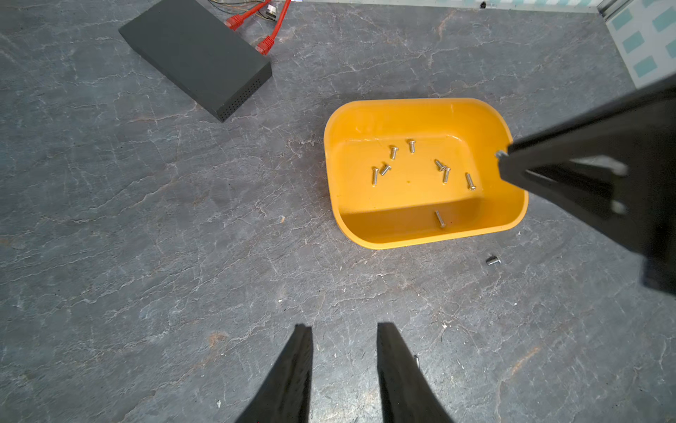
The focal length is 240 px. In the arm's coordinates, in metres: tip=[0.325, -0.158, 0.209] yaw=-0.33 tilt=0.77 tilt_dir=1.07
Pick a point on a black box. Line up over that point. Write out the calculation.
Black box: pixel (177, 36)
Spot straight below the gripper: (313, 300)
Offset right in the image ≈ -0.186 m
Offset up in the image ≈ 0.304 m
Image right, in the arm's axes = (cos(yaw), sin(yaw)) = (cos(-0.33), sin(-0.33)) = (0.946, -0.324)
Image up, in the arm's axes = (-sin(yaw), cos(yaw)) = (0.324, 0.946)
Move = offset right · image right + offset up · image up = -0.186 · (0.946, -0.324) + 0.304 · (0.324, 0.946) = (-0.077, 0.348) m
Goal = tip + move = (0.325, -0.158) + (-0.077, 0.348) = (0.248, 0.190) m
Length of the move = √((-0.077)² + 0.348²) = 0.356 m
Lined up before the move (within 0.02 m)? 0.356 ≥ 0.02, so no
